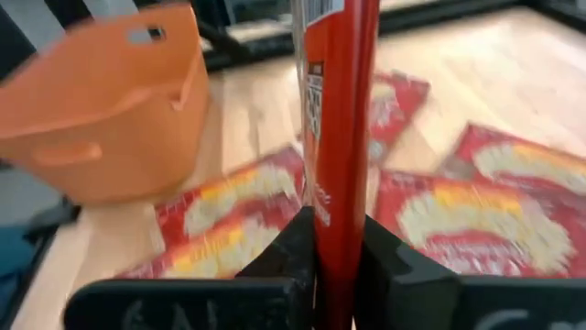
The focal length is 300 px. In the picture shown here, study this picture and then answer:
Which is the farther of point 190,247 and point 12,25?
point 12,25

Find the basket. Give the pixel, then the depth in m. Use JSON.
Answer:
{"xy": [111, 102], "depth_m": 0.453}

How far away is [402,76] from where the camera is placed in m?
0.392

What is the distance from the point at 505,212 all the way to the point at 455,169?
0.060m

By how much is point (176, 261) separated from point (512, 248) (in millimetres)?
256

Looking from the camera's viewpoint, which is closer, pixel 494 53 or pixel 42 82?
pixel 42 82

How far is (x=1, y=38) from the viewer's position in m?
2.267

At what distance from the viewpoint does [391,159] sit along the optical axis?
1.032 ft

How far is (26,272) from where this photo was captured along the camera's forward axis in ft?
0.937

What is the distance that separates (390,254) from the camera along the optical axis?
0.221 feet

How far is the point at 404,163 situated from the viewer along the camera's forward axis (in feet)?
1.010

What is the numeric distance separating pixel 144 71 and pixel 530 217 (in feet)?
1.706

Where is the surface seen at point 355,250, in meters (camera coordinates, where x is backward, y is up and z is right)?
(-0.073, -0.021, 0.015)

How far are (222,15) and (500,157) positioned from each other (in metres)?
2.642

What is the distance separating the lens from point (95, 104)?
1.388 ft

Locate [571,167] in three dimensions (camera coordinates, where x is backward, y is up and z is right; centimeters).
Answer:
(-25.7, -0.1, 24.3)

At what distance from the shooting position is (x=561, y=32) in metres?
0.435

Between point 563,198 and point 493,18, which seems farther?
point 493,18
